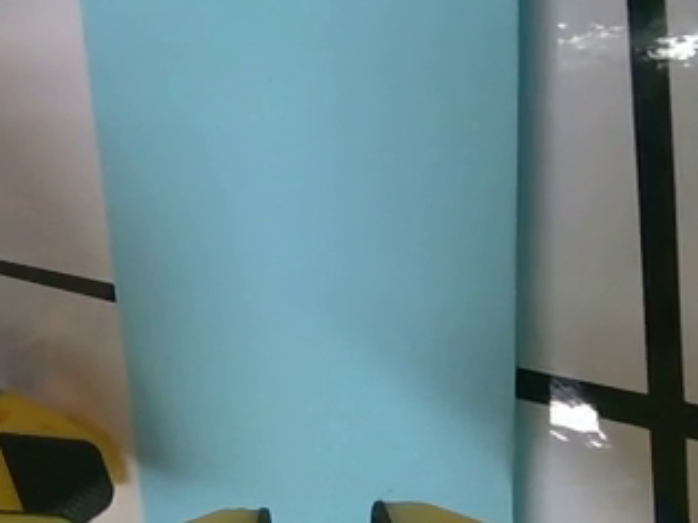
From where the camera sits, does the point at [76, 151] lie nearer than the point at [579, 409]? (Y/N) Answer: N
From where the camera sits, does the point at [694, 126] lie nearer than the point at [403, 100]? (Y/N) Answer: Y
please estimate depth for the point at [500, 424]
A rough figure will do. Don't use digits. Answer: four inches
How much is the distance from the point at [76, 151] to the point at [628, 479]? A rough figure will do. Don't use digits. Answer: five inches
